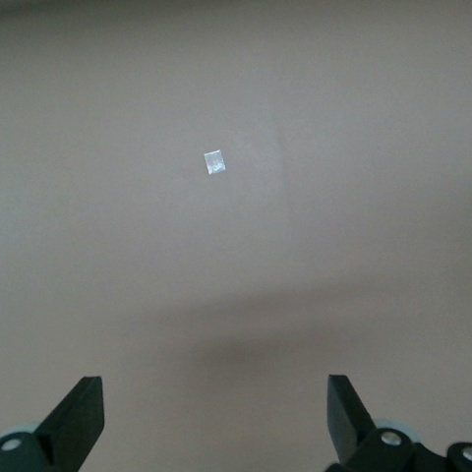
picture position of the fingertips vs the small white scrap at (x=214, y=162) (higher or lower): lower
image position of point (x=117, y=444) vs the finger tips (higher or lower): lower
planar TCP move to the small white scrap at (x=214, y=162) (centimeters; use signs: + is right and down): (-2.4, -13.8)
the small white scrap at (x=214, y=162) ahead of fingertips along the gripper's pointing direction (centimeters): 38.5
